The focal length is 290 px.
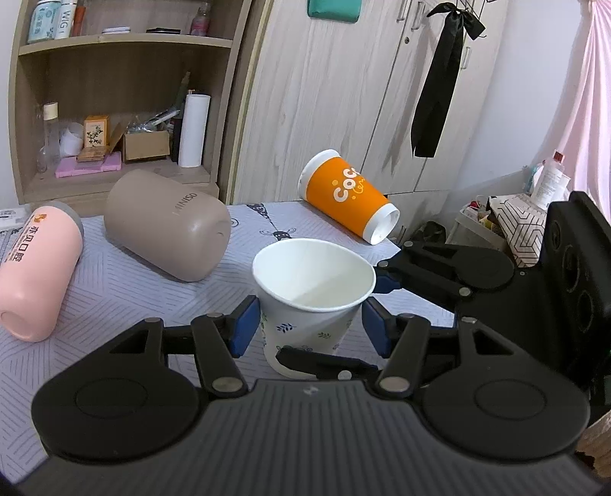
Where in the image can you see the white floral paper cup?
[311, 301]

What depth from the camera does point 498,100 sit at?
3.242 ft

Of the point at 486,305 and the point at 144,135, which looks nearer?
the point at 486,305

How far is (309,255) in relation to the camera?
18.2 centimetres

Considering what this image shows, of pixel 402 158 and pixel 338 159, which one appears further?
pixel 402 158

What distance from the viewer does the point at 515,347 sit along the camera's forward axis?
6.4 cm

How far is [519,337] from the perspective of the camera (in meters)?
0.109

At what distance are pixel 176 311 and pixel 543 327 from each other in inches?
9.72

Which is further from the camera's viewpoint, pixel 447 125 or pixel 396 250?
pixel 447 125

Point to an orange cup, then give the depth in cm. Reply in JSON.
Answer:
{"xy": [347, 200], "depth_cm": 36.2}

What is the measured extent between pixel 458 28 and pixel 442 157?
0.604 metres

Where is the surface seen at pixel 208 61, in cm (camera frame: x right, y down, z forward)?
(-24.4, -42.3, 57.0)

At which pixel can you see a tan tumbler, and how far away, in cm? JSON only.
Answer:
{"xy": [168, 237], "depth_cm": 19.6}

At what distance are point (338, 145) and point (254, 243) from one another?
0.481 m

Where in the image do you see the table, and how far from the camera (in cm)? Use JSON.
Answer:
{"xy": [114, 305], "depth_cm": 18.2}

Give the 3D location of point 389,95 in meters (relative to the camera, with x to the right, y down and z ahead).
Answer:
(0.222, -0.380, 0.693)

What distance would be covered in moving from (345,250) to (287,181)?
524 mm

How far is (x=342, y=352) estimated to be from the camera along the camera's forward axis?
0.691 feet

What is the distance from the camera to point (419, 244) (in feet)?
0.636

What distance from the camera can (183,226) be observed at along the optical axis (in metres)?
0.196

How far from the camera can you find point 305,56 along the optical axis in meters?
0.507

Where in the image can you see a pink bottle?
[34, 271]
